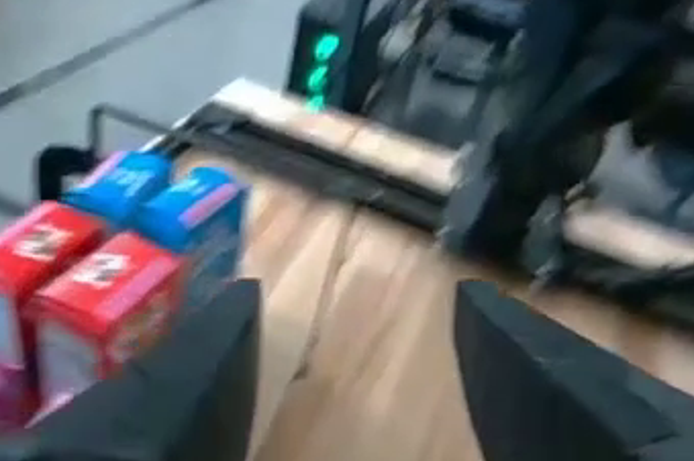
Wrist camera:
Question: my fingertips and the blue box seen at (127, 180), less than 200 mm apart?
Answer: no

Question: How far forward, along the gripper's axis, is the red box seen at (105, 311) from the tips of the jaws in mm? No need to be exact.
Answer: 205 mm

Question: Compared with the jaws, is the red box seen at (105, 311) on the left or the right?
Answer: left

